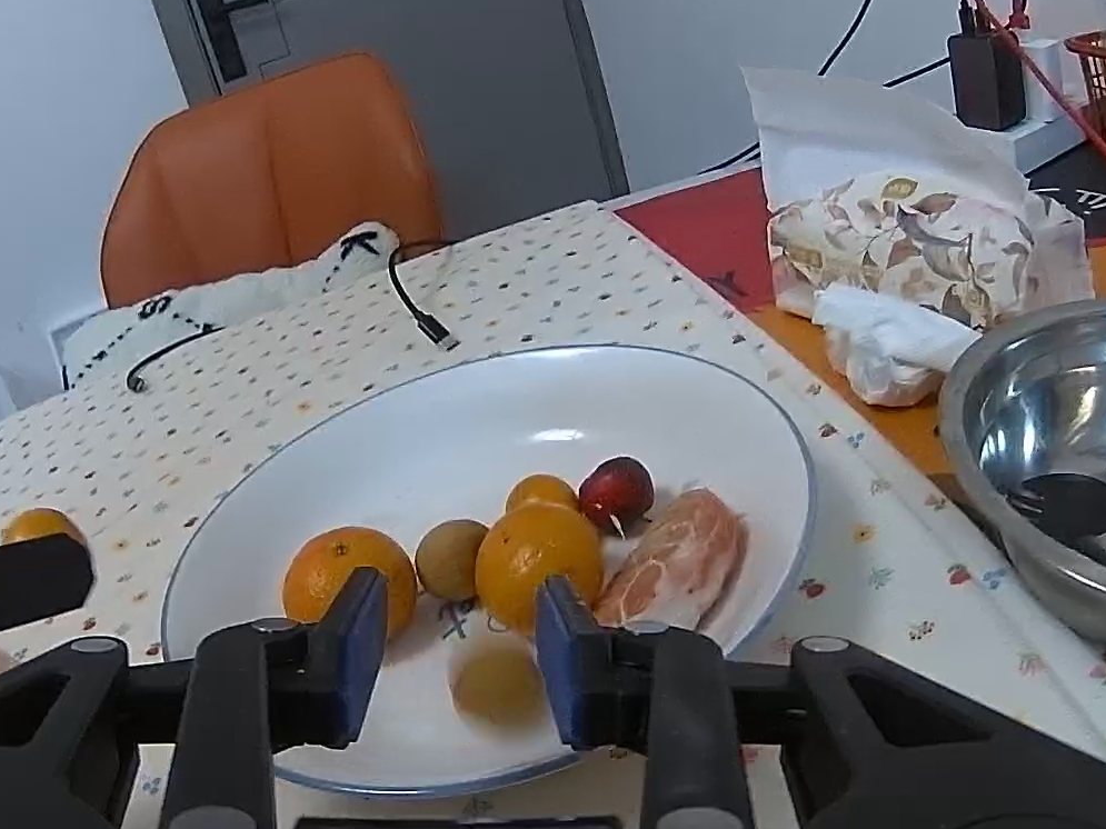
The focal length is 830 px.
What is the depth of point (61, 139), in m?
1.62
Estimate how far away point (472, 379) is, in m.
0.34
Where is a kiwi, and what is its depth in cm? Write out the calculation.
Pixel: (449, 548)
Opposite edges: (441, 599), (454, 519)
Apparent size = √((454 − 441)² + (599 − 519)²) = 81 px
True size ≈ 2.6 cm
Distance = focal length × true size ÷ apparent size = 830 × 2.6 ÷ 81 = 26.6 cm
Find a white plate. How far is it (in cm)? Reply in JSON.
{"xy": [437, 447], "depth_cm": 33.2}
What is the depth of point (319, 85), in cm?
96.9
